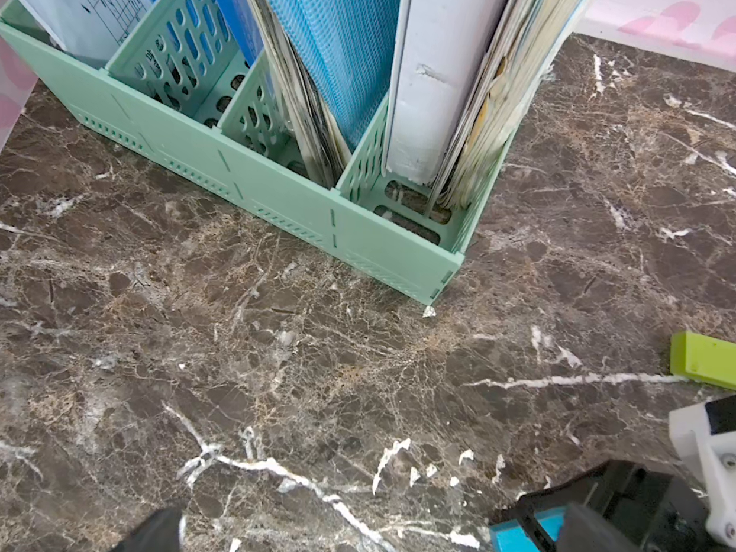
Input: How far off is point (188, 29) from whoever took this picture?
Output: Roughly 30.1 cm
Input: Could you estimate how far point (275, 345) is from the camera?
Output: Roughly 29.6 cm
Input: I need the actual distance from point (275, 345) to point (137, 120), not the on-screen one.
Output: Roughly 17.3 cm
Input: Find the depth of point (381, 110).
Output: Roughly 25.3 cm
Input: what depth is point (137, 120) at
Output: Roughly 28.0 cm
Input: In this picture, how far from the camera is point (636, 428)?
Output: Roughly 28.9 cm
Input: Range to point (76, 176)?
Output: Roughly 33.0 cm
